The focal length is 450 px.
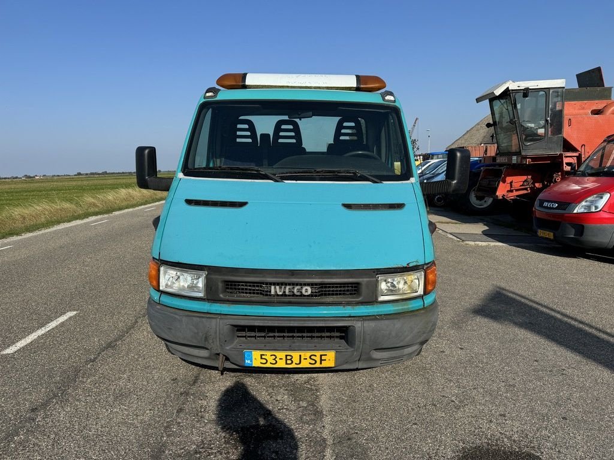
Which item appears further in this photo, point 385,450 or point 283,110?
point 283,110

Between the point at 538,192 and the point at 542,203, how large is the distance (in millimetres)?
4421

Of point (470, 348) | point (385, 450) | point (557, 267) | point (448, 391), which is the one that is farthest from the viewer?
point (557, 267)

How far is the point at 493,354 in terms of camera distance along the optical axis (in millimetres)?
3865

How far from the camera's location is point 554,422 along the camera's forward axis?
283cm

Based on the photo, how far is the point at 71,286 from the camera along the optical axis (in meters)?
6.11

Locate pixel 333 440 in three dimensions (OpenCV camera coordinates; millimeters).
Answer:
(155, 1227, 2631)

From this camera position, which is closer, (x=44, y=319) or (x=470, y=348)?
(x=470, y=348)

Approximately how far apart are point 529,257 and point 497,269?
4.53 feet

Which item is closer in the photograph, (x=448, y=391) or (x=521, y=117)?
(x=448, y=391)

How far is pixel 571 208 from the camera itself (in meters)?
7.62

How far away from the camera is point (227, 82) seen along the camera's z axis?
4188 millimetres

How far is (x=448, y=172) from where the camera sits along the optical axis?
4.03 meters

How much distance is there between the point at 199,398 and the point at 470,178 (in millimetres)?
13018

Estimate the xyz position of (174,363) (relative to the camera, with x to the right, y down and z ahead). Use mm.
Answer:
(-1067, 1072, 3633)

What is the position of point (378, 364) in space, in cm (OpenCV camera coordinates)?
(47, 87, 294)

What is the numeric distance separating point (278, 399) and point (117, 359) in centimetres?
151

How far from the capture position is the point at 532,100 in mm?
11789

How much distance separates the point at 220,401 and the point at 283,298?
2.90 feet

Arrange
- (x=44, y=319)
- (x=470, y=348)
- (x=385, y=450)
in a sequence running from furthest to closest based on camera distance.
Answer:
(x=44, y=319) > (x=470, y=348) > (x=385, y=450)

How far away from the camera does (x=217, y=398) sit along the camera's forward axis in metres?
3.09

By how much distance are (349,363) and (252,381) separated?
88cm

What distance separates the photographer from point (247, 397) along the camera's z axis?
3.11 meters
